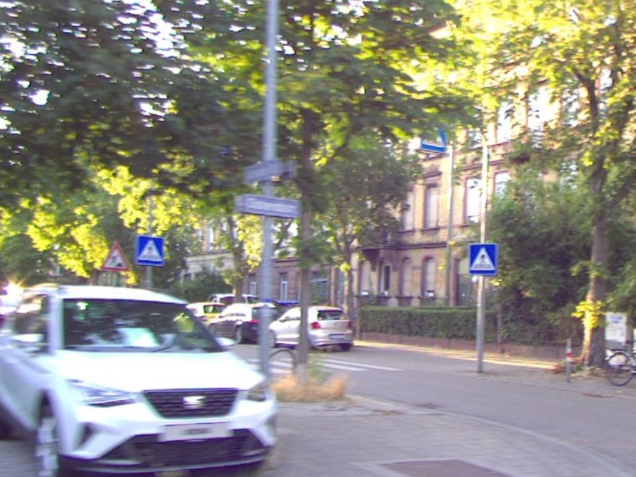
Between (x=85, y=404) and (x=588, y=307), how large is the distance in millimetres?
15143

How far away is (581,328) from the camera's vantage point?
61.5ft

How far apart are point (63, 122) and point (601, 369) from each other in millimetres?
11618

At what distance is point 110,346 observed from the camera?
21.6ft

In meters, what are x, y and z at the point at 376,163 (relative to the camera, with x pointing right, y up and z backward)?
(1.96, 2.34, -26.23)

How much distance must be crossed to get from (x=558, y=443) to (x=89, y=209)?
1678 inches

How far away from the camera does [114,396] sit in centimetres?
592

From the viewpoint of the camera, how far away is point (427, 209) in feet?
136

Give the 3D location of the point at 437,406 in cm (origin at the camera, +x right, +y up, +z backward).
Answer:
(183, -247, -1186)

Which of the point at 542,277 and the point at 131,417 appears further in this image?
the point at 542,277

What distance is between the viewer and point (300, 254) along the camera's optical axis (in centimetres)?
1285

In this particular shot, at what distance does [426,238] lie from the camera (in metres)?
40.8

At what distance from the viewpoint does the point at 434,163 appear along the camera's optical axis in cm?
4057

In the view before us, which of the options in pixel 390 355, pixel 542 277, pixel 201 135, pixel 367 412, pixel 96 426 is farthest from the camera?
pixel 542 277

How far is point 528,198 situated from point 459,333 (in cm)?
532

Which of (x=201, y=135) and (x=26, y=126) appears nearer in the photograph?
(x=201, y=135)

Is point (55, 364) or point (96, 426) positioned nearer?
point (96, 426)

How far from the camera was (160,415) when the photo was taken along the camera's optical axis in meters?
5.94

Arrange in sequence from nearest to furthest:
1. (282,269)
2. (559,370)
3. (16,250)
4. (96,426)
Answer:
(96,426) → (559,370) → (282,269) → (16,250)

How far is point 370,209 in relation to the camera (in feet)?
94.8

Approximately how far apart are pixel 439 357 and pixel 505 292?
4798 mm

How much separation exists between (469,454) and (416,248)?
33.9 meters

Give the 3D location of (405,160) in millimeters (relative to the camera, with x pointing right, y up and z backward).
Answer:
(3295, 2729, -29396)
